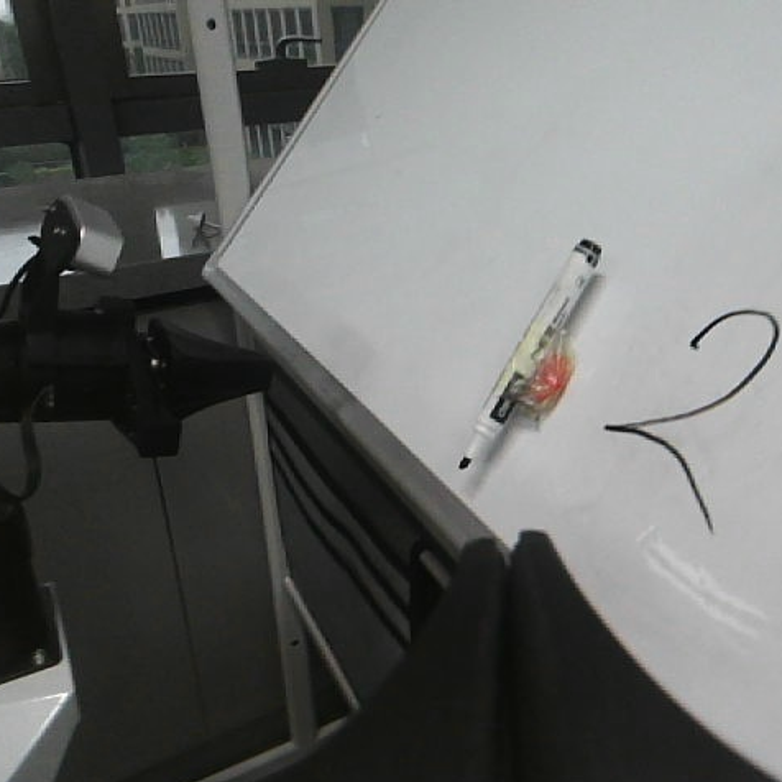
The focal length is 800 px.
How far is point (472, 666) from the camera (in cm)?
7.9
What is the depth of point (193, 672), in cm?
118.0
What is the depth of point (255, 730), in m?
1.27
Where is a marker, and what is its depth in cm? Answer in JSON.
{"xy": [582, 262], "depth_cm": 42.8}
